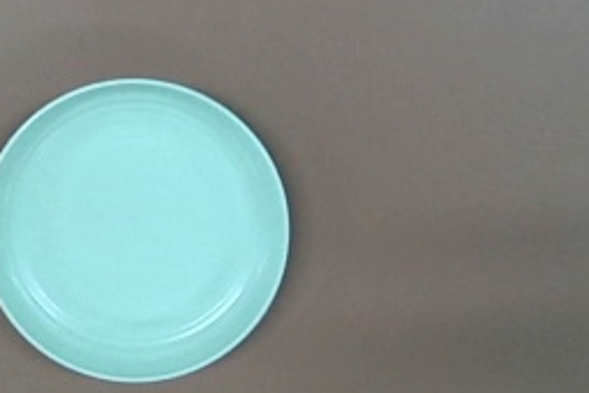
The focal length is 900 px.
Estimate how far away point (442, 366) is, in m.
0.616
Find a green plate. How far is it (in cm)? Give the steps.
Pixel: (132, 232)
Opposite edges: (133, 79), (133, 382)
Span in the image = 382 − 79 = 303 px
Physical span ≈ 20.1 cm
Distance from the camera = focal length × physical span / span in the image = 900 × 20.1 / 303 = 59.7 cm
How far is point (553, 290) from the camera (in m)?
0.610
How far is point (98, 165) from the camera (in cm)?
58.9
